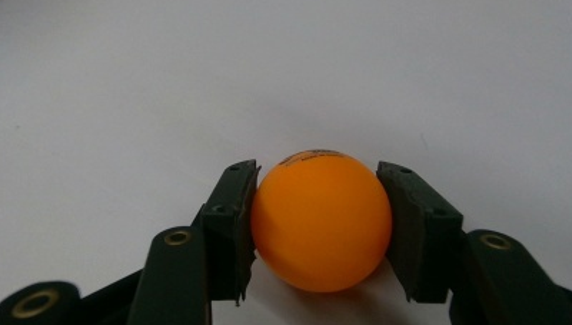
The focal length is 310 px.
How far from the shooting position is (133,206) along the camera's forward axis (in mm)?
121

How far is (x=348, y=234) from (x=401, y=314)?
4.5cm

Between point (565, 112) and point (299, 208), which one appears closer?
point (299, 208)

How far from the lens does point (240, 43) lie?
16.7 centimetres

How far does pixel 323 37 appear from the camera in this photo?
0.162 metres

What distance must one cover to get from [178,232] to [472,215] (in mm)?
96

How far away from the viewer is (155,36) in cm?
18.0

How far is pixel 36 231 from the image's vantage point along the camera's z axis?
0.394 ft

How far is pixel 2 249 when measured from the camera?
11.8 cm

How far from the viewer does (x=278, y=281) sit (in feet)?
0.336

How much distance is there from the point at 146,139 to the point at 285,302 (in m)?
0.092

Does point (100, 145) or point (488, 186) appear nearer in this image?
point (488, 186)

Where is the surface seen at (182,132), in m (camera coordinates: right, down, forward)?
(-0.046, -0.013, 0.139)

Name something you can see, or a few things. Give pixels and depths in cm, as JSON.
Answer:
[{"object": "orange ball", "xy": [321, 219], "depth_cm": 6.9}]

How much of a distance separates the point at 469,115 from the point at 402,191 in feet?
0.242

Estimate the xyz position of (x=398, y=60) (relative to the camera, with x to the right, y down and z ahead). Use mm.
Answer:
(54, -49, 148)

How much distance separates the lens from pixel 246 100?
0.145 m
